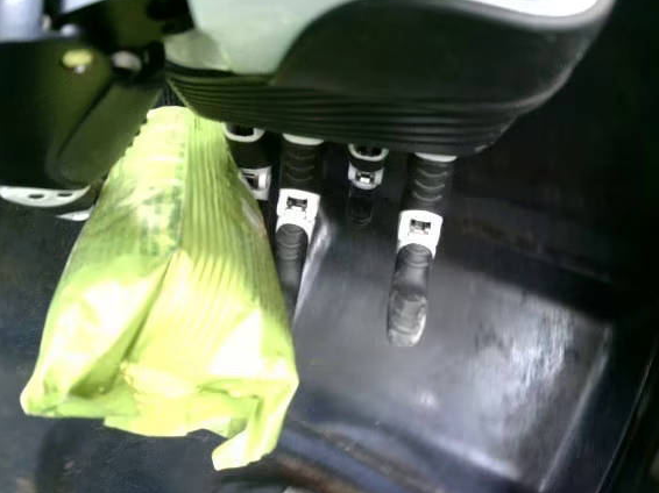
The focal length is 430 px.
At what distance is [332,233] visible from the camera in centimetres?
36.4

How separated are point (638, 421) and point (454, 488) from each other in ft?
0.426

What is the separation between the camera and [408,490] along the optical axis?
0.818 feet

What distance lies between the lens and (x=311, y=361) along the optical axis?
34.0 cm

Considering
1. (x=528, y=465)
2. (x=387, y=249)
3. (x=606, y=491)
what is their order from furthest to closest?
(x=387, y=249), (x=528, y=465), (x=606, y=491)

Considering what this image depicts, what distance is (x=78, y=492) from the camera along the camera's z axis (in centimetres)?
11.0

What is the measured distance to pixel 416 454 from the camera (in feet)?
0.926

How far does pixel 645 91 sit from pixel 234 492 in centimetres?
23.1

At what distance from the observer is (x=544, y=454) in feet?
0.843

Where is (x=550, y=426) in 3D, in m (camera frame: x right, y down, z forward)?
(0.156, 0.129, 0.262)

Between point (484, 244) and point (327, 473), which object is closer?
point (327, 473)

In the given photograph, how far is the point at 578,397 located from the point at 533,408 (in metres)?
0.033

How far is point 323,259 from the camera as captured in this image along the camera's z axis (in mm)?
362

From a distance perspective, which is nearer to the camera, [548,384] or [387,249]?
[548,384]

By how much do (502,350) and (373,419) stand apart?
109 mm

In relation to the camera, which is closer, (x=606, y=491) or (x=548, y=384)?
(x=606, y=491)

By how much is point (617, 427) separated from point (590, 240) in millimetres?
128

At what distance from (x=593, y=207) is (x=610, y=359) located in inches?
4.76

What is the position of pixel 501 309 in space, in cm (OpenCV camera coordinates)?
(12.7, 4.8, 30.0)

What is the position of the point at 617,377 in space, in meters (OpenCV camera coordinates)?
(0.198, 0.093, 0.245)

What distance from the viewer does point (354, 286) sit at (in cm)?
34.8

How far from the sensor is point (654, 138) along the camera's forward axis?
13.8 centimetres

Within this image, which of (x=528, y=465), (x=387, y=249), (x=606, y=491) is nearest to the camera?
(x=606, y=491)
